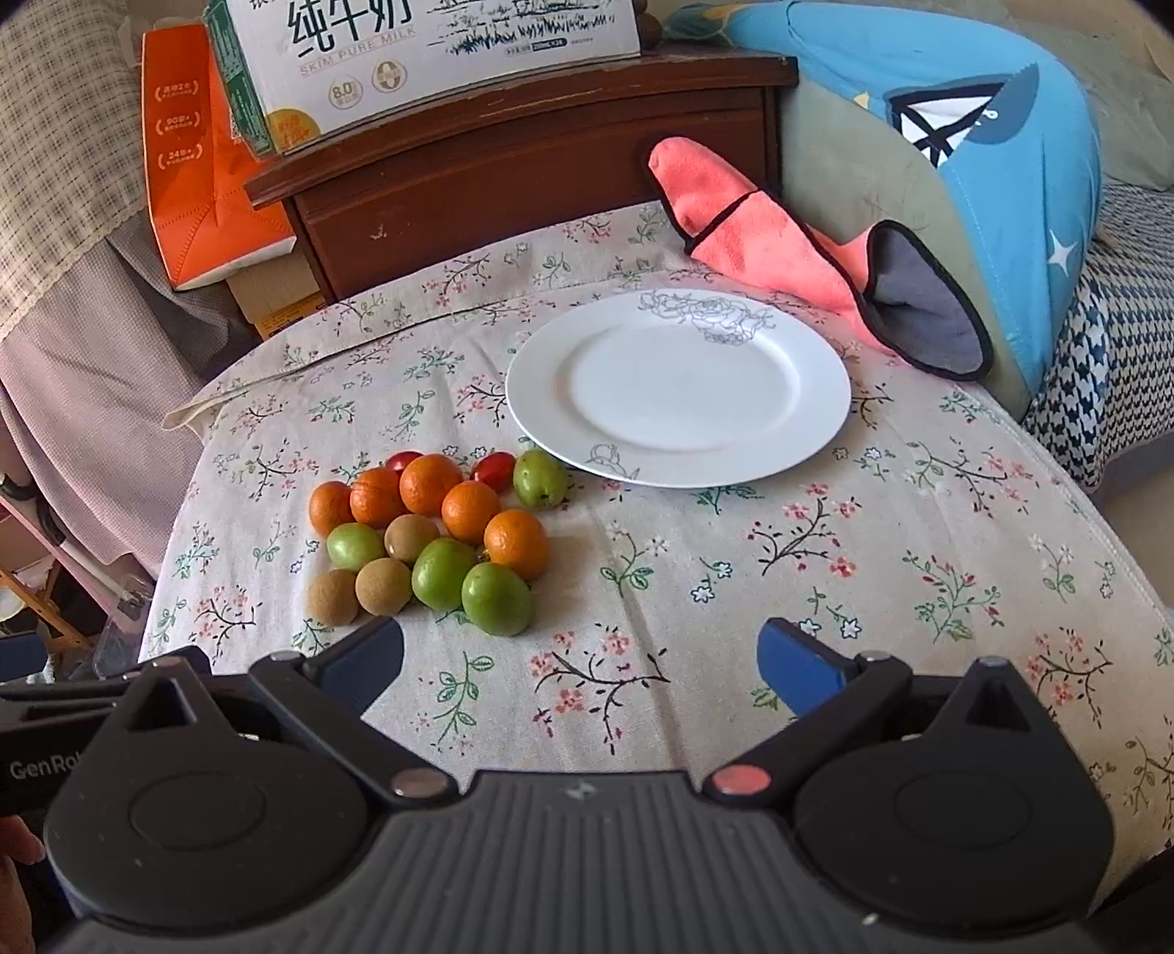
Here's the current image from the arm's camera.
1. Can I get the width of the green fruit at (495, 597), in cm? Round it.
3 cm.
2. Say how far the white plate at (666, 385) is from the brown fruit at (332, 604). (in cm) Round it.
22 cm.
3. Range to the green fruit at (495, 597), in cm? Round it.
22 cm.
